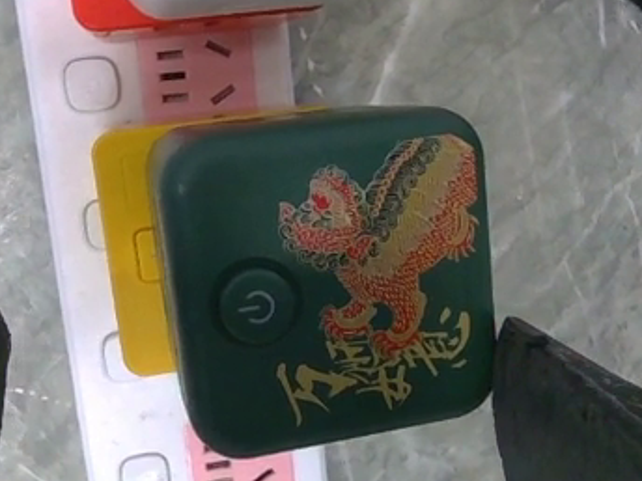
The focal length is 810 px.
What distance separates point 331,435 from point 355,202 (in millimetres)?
41

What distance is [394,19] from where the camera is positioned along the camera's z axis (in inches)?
10.94

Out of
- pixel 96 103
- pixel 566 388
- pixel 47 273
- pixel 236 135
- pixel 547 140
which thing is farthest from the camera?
pixel 547 140

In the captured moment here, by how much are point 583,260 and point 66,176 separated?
192mm

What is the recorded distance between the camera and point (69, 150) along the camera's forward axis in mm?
236

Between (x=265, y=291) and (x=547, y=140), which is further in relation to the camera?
(x=547, y=140)

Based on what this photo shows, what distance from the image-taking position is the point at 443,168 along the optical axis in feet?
0.447

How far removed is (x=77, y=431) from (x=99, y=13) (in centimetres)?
16.4

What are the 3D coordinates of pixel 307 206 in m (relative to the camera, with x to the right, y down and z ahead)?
(-0.002, -0.006, 0.132)

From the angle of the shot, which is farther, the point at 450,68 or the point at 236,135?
the point at 450,68

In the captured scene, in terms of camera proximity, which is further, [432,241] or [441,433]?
[441,433]

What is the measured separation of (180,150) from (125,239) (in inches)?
2.82

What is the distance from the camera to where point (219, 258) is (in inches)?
5.13

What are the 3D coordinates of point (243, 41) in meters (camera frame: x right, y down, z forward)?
(-0.023, -0.059, 0.240)

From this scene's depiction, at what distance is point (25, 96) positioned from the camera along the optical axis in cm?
25.7

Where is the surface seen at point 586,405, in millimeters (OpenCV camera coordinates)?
(33, 21, 102)

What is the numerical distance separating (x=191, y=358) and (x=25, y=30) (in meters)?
0.139

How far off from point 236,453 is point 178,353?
0.80 inches

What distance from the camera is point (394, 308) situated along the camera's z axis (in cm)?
13.8

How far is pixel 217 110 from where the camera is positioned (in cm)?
24.2

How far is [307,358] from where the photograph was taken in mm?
136

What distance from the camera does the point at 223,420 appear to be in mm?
136

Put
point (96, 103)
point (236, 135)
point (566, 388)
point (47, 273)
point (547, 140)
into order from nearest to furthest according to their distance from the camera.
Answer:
point (566, 388) < point (236, 135) < point (96, 103) < point (47, 273) < point (547, 140)
